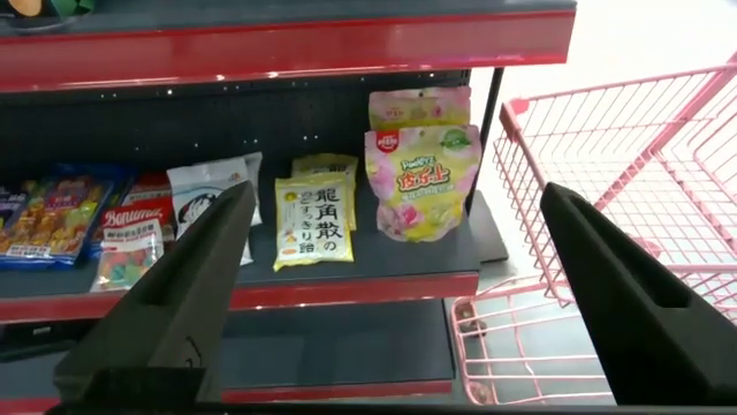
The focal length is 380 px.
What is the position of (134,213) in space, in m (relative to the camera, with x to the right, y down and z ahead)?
(-0.402, 0.007, 0.659)

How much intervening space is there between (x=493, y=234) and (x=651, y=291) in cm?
118.1

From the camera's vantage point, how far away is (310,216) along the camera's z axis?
0.661m

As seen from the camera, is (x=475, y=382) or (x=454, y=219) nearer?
(x=454, y=219)

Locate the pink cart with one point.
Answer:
(628, 219)

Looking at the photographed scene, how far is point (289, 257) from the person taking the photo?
0.619 metres

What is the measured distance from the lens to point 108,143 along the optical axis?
2.428ft

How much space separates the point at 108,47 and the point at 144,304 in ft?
1.026

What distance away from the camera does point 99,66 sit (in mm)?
305

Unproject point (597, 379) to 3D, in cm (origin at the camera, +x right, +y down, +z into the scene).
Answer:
(56.6, 41.8, 93.8)

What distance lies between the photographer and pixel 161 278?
0.081m

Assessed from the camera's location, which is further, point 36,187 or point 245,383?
point 245,383

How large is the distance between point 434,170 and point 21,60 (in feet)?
1.505

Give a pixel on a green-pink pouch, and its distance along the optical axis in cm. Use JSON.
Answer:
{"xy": [420, 179], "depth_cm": 57.0}

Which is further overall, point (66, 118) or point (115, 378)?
point (66, 118)

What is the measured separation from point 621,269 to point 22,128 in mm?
954

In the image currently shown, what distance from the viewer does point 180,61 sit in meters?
0.304

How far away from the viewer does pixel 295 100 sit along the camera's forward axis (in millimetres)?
684

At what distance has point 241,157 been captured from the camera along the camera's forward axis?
2.535ft
